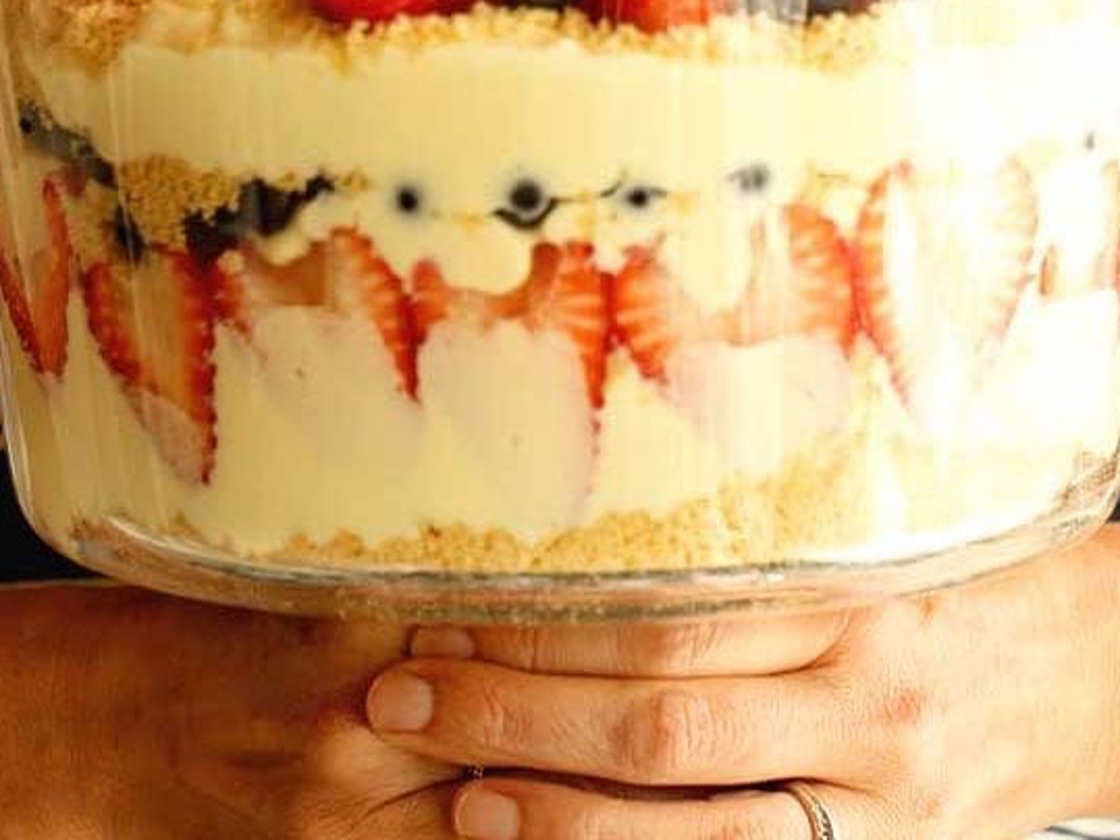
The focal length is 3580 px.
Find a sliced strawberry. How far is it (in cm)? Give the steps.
Location: (942, 279)
Edges: (921, 423), (956, 181)
Apparent size = √((956 − 921)² + (423 − 181)²) = 245 px
True size ≈ 3.8 cm
Depth = focal length × true size / apparent size = 3580 × 3.8 / 245 = 55.5 cm
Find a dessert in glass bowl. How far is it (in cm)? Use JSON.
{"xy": [570, 190], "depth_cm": 54.3}
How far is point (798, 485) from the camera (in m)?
0.565
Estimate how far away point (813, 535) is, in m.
0.568
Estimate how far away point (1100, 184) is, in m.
0.585
